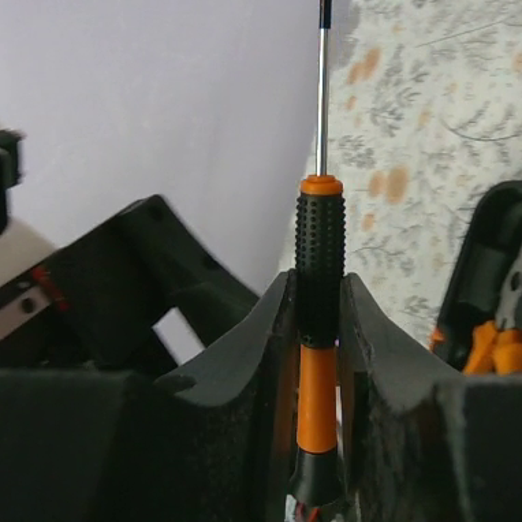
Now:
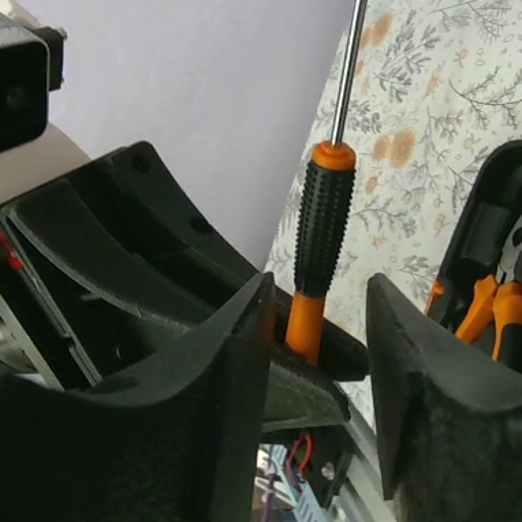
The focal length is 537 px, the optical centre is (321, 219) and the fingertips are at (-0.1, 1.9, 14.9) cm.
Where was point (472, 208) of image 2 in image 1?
[468, 250]
